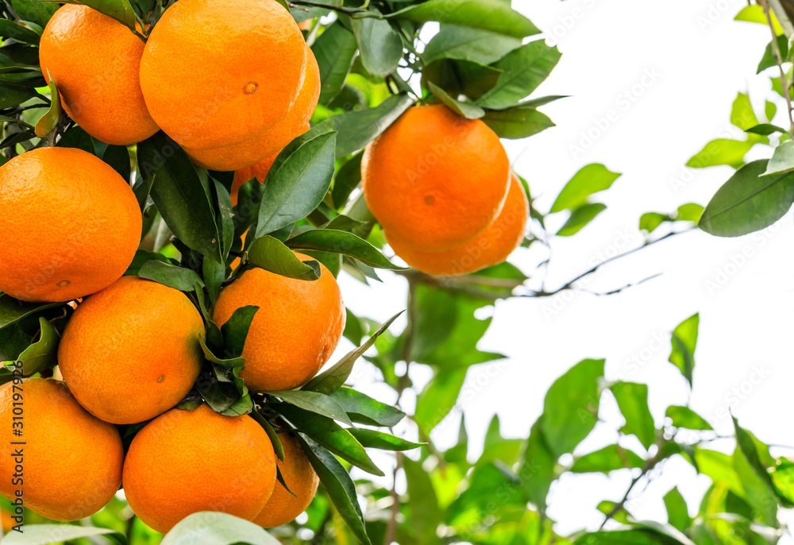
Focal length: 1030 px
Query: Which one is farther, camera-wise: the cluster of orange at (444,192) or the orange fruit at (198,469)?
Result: The cluster of orange
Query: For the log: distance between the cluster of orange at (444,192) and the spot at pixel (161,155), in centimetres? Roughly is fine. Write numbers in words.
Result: Eighteen centimetres
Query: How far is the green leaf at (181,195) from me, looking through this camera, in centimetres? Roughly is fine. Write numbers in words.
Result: Forty-nine centimetres
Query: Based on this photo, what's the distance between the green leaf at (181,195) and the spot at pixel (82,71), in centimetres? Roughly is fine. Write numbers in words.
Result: Seven centimetres
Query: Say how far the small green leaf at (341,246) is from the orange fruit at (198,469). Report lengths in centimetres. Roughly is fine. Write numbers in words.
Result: Twelve centimetres
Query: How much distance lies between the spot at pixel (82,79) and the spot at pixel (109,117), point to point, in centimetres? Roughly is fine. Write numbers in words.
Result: Two centimetres
